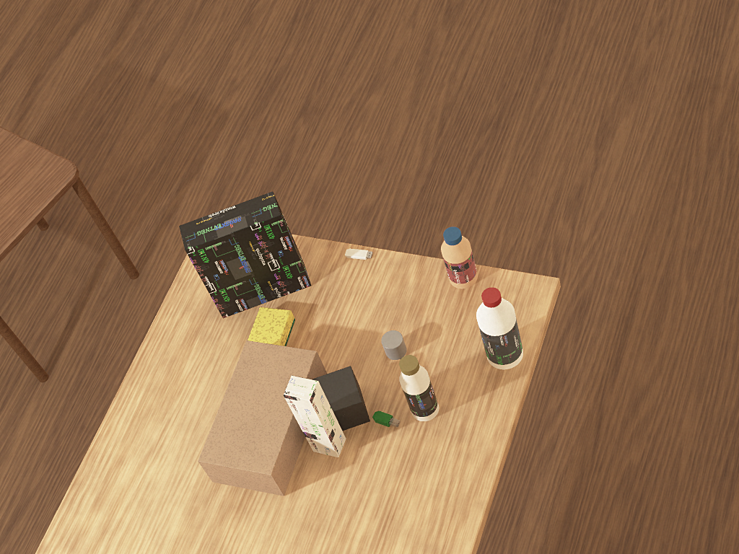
What depth would a depth sensor at the camera report for the cylinder seen at column 394, row 345?
around 2.10 m

Compute the depth of the sponge seen at column 272, row 326 in camera coordinates.
around 2.19 m

If I drew a straight line from the cylinder seen at column 394, row 345 to the spot at pixel column 459, row 266, how long would it be?
around 0.18 m

Quick sanity check: the spot at pixel column 301, row 421 more than 0.9 m out from the camera?
yes

Looking at this photo, what's the depth of the box seen at column 315, row 415?
around 1.93 m

